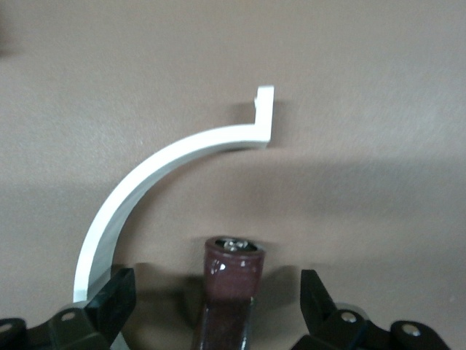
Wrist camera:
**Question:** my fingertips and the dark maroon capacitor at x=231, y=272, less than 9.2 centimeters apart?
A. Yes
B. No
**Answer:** A.

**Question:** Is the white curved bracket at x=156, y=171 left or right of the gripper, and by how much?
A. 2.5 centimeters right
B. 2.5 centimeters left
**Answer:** B.

